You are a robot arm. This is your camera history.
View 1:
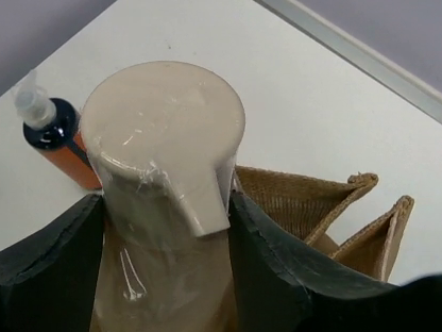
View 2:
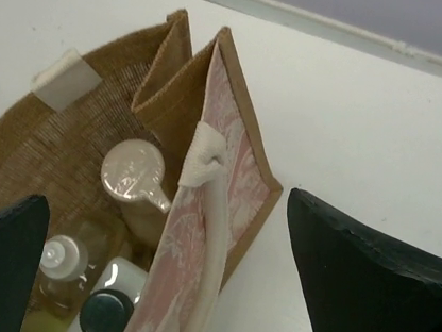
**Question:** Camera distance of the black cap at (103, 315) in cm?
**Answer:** About 27.2 centimetres.

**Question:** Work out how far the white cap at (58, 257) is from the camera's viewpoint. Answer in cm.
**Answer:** About 27.8 centimetres.

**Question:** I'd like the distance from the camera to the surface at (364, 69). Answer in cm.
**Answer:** About 52.9 centimetres.

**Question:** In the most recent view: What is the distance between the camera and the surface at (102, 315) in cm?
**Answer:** About 27.2 centimetres.

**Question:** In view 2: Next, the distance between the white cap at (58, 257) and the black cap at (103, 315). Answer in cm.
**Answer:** About 4.9 centimetres.

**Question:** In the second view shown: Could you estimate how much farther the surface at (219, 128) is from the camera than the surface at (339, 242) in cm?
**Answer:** About 15.7 centimetres.

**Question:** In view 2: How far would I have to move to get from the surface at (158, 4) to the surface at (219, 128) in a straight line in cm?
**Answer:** About 38.1 centimetres.

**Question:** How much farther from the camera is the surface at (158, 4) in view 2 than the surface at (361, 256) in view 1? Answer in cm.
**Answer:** 35.7 centimetres.

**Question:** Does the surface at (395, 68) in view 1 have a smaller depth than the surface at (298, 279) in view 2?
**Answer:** No.

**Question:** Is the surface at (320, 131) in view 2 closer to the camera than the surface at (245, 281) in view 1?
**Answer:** No.

